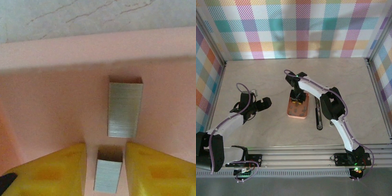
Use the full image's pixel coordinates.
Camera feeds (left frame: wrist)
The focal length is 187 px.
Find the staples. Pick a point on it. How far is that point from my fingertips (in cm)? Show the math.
Where the fingertips would meet: at (104, 153), depth ≈ 9.3 cm
Staples: at (108, 177), depth ≈ 9.6 cm
Ahead = object depth - fingertip depth = 9.6 - 9.3 = 0.3 cm
Right of the fingertips ≈ 0.2 cm
Down from the fingertips ≈ 1.4 cm
Total distance = sqrt(ahead^2 + right^2 + down^2) = sqrt(0.3^2 + 0.2^2 + 1.4^2) = 1.4 cm
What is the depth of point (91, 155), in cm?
9.7
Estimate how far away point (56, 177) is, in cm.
6.9
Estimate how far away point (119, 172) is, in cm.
9.4
